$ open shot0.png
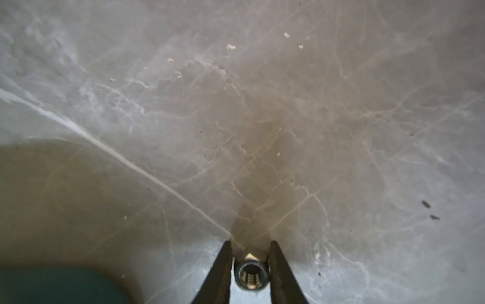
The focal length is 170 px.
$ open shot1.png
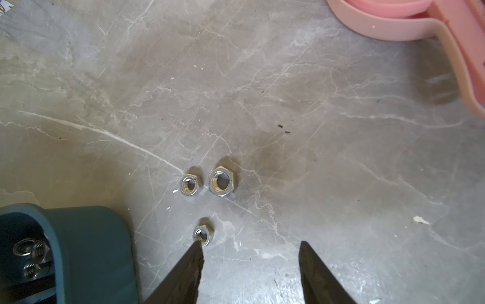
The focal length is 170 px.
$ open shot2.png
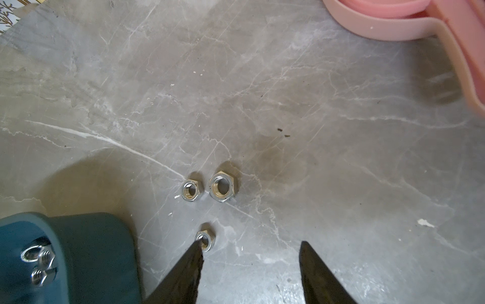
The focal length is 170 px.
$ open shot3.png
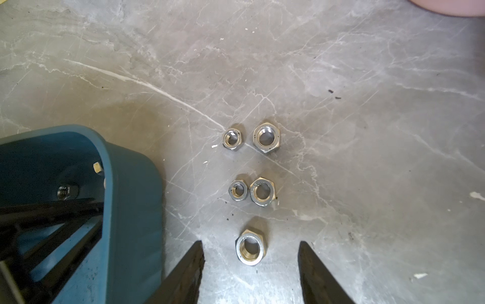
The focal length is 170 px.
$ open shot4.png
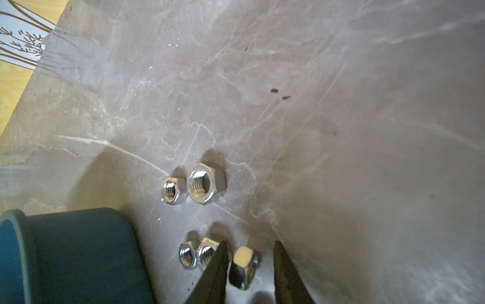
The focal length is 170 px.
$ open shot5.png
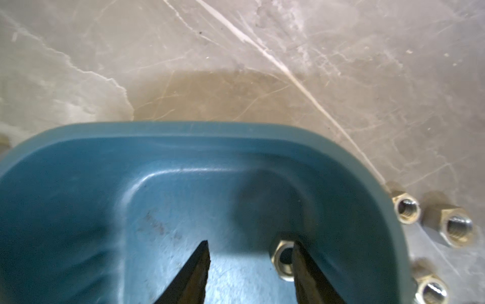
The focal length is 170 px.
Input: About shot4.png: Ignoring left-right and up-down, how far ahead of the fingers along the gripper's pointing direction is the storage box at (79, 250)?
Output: 0.013 m
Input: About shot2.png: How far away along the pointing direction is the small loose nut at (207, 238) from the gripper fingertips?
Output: 0.048 m
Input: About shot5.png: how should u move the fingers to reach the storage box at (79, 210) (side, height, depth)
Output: left: 0.099 m / up: 0.015 m / forward: 0.011 m
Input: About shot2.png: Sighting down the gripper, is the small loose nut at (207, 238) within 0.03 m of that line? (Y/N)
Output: N
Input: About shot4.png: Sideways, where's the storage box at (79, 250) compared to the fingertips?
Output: left: 0.116 m
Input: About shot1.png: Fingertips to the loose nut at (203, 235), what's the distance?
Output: 0.082 m
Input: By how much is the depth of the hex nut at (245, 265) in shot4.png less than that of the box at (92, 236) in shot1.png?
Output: 0.053 m
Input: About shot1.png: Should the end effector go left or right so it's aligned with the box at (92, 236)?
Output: left
